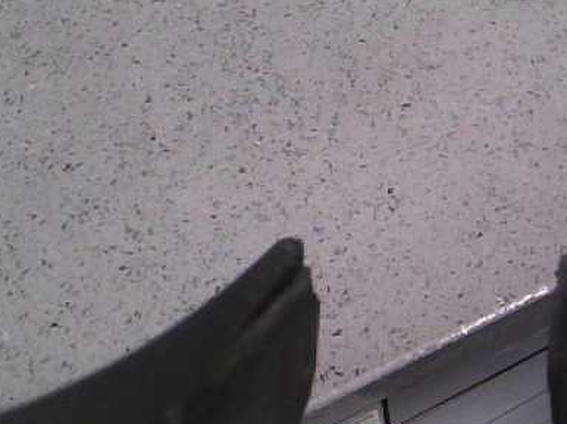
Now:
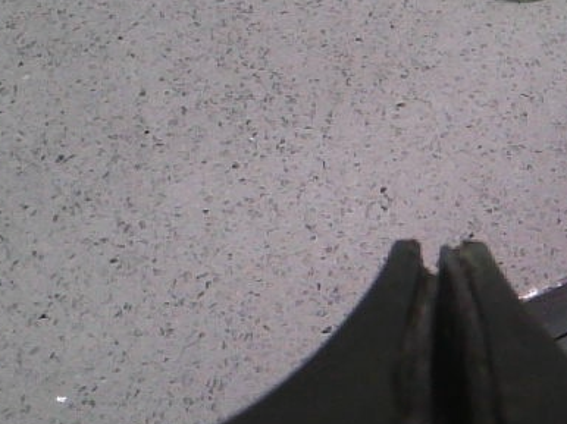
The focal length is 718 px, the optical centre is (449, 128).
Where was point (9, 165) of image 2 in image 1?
[17, 174]
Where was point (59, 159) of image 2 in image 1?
[66, 167]
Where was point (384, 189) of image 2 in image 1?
[391, 190]
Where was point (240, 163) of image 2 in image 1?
[246, 167]
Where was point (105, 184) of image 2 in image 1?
[112, 191]
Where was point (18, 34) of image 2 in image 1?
[22, 44]
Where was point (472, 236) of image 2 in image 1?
[481, 236]
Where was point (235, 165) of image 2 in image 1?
[242, 169]
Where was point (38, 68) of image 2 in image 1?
[44, 77]
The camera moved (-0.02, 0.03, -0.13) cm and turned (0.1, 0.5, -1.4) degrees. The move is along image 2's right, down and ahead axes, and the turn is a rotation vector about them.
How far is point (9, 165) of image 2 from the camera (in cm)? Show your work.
Same point in image 1: (17, 174)
Lens distortion: small
With the camera's turn undone = (17, 174) rotated by (-0.1, -0.5, 1.4) degrees = (7, 165)
Shift in x = 7 - 9 = -2 px, too small to triangulate
Depth by eye ≈ 28.6 cm
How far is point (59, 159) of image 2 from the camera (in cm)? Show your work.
Same point in image 1: (66, 167)
Lens distortion: small
With the camera's turn undone = (66, 167) rotated by (-0.1, -0.5, 1.4) degrees = (57, 159)
Shift in x = 57 - 59 = -2 px, too small to triangulate
Depth by eye ≈ 28.9 cm
